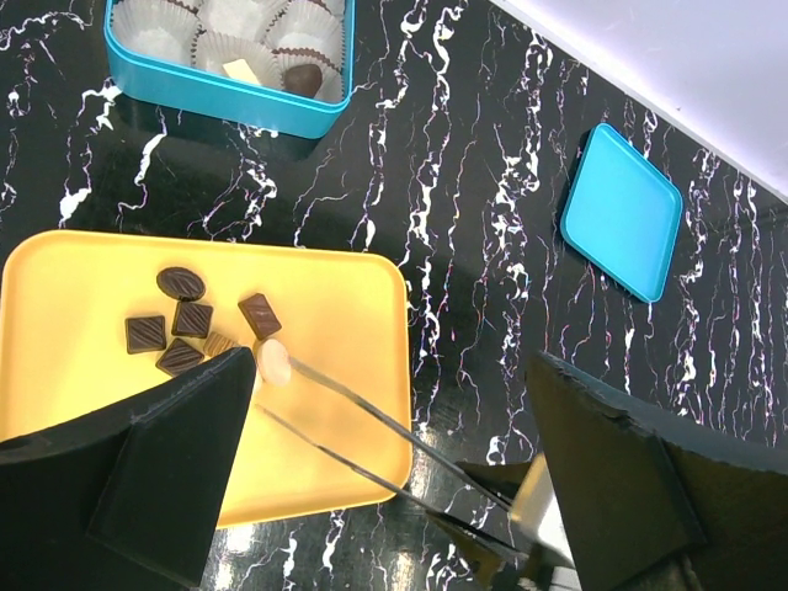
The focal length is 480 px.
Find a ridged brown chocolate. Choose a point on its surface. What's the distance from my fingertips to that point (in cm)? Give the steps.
Where the fingertips would meet: at (389, 362), depth: about 14.9 cm
Ridged brown chocolate: at (176, 282), depth: about 36.6 cm
Forward = object depth - fingertip depth = 36.6 - 14.9 = 21.7 cm
Right of the fingertips: about -16.6 cm
Down from the fingertips: about -3.3 cm
Distance = sqrt(forward^2 + right^2 + down^2) = sqrt(21.7^2 + (-16.6)^2 + (-3.3)^2) = 27.5 cm
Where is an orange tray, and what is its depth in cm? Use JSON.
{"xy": [72, 283], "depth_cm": 34.4}
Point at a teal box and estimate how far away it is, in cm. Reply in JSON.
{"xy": [145, 79], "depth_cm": 35.6}
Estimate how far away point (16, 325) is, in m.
0.33
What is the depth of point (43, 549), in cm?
6.4
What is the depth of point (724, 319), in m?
0.71
